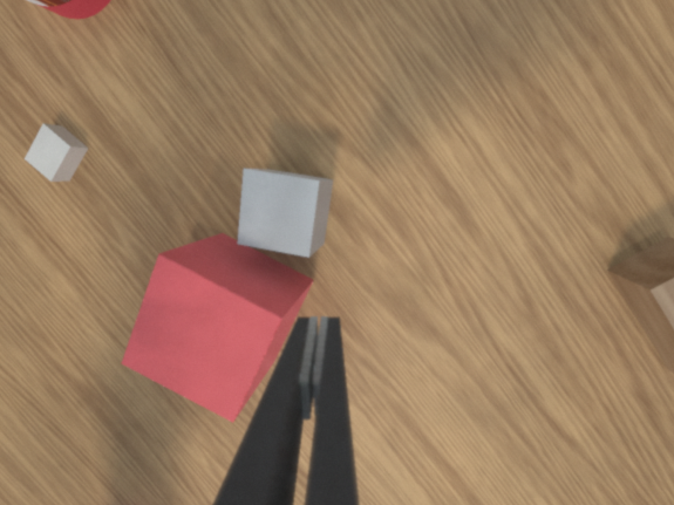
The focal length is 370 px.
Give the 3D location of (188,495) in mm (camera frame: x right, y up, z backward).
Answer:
(-100, -164, -248)

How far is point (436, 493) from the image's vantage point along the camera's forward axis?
0.216 meters

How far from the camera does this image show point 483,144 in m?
0.174

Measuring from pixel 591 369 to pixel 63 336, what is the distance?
308 mm

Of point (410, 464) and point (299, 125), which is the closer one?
point (299, 125)

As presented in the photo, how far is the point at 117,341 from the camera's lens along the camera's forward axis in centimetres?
23.1

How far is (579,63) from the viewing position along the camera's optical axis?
0.528 ft

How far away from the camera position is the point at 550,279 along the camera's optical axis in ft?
0.593

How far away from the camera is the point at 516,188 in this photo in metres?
0.175

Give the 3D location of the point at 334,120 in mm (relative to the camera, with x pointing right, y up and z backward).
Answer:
(-1, 65, -183)

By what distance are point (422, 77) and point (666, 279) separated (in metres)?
0.132

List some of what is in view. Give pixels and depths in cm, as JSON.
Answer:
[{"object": "cube", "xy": [284, 211], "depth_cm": 16.2}, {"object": "block", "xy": [215, 321], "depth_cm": 15.2}]

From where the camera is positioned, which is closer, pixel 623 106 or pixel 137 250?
pixel 623 106

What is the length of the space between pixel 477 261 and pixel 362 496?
0.530 feet

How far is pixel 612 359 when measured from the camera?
0.183 meters

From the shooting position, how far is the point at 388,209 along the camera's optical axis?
0.187 metres

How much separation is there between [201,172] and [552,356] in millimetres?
208
